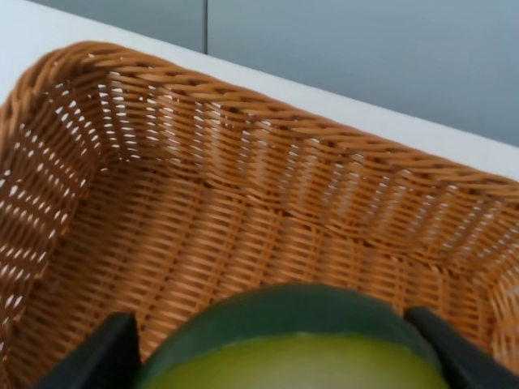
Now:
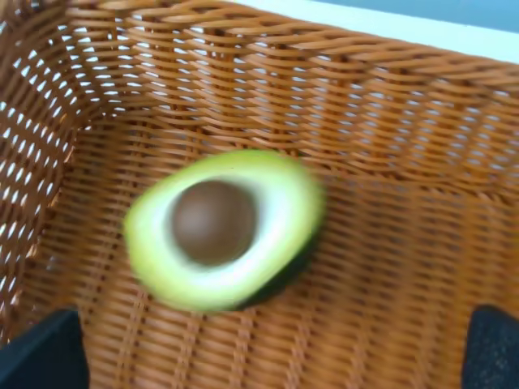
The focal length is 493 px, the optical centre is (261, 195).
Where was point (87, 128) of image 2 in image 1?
[104, 169]
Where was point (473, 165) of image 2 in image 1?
[428, 242]
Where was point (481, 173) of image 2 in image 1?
[433, 249]
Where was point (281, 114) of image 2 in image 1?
[275, 179]
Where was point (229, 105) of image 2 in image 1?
[231, 166]
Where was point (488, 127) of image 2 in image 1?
[441, 213]
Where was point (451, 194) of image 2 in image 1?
[408, 264]
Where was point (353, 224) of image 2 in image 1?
[325, 280]
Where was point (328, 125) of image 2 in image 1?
[312, 193]
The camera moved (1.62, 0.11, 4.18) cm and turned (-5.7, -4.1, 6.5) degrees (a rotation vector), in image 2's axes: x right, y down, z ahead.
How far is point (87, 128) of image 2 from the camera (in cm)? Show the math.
In image 1: (104, 169)
Lens distortion: small
Corrected for the turn = (104, 169) rotated by (5.7, 4.1, -6.5) degrees = (136, 136)
Parallax in x = 136 - 87 = 49 px
Pixels from centre = 136 - 261 = -125 px
Depth = (focal length · move right - pixels from centre · move ahead) / parallax = (493 · 1.62 - (-125) · 4.18) / 49 = (798.66 - (-522.5)) / 49 = 1321.16 / 49 = 27.0 cm
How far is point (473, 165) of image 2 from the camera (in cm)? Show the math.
In image 1: (428, 242)
Lens distortion: small
Corrected for the turn = (428, 242) rotated by (5.7, 4.1, -6.5) degrees = (469, 172)
Parallax in y = 172 - 165 = 7 px, too small to triangulate
Depth ≈ 25.8 cm
